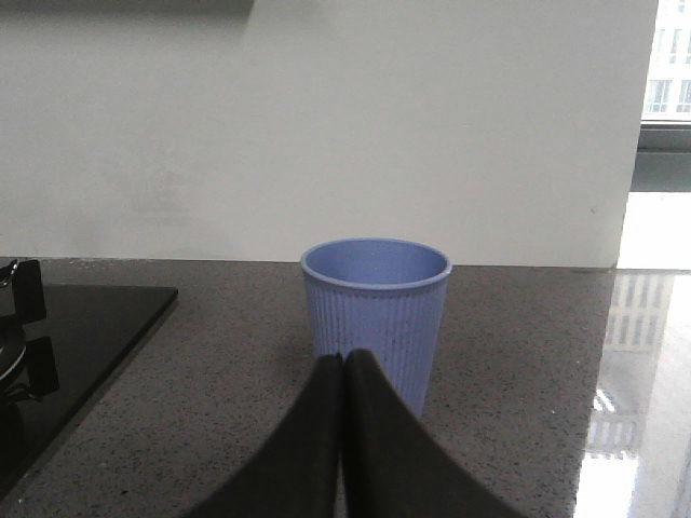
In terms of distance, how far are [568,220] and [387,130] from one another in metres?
0.222

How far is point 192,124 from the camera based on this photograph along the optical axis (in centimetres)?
56.1

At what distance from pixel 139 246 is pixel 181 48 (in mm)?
222

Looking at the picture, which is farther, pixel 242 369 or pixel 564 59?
pixel 564 59

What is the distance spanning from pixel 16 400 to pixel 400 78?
16.84 inches

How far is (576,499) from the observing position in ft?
0.892

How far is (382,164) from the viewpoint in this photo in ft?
1.874

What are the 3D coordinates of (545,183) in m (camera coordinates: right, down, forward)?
(0.218, -0.067, 0.571)

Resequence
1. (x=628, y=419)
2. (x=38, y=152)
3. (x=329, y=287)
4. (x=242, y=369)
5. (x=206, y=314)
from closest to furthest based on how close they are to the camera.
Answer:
(x=329, y=287) < (x=628, y=419) < (x=242, y=369) < (x=206, y=314) < (x=38, y=152)

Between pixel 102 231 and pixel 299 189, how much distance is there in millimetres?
229

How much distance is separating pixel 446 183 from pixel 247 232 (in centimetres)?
22.7

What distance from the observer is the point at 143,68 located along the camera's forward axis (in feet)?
1.785

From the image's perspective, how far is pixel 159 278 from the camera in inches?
21.67

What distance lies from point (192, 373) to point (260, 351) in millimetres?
55

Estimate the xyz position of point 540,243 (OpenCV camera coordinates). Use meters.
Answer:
(0.220, -0.004, 0.594)

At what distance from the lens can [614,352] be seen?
42.1 cm

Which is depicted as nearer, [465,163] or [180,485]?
[180,485]

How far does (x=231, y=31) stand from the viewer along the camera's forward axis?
0.531m

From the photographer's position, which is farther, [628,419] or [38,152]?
[38,152]

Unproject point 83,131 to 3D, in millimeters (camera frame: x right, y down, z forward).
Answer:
(-272, -122, 565)

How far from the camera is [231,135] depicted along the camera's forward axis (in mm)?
564

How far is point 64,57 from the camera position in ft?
1.778

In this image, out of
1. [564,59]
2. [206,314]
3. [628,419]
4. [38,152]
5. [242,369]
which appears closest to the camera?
[628,419]
